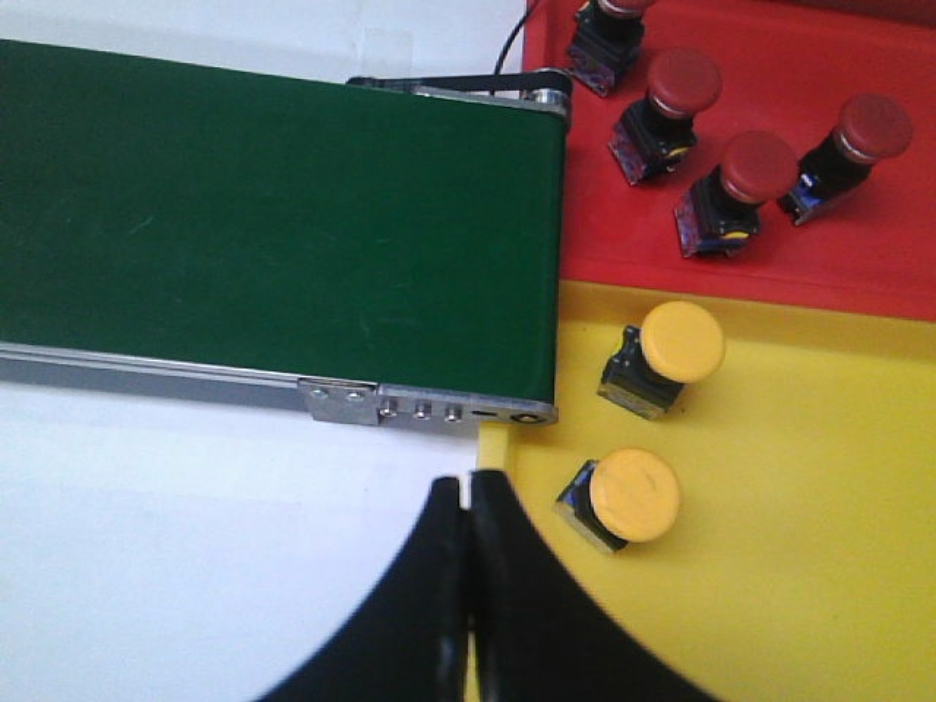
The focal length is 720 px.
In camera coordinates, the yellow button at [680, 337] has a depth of 31.9 cm.
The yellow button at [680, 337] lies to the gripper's right.
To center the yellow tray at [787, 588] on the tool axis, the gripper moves 15.6 cm to the right and 17.3 cm down.
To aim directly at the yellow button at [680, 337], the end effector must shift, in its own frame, down.
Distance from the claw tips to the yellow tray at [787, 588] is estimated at 30.4 cm.
